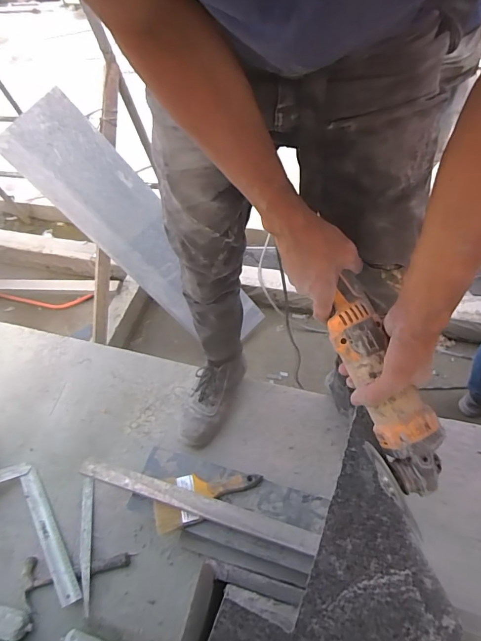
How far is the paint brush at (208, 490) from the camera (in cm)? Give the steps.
Edge pixels: (153, 513), (263, 476)
Actual span parallel to the image plane: about 24.9 cm
Span in the image = sqrt((263 - 153)^2 + (513 - 476)^2) = 116 px
Focal length: about 390 px
Depth = focal length * actual span / span in the image = 390 * 24.9 / 116 = 83.7 cm
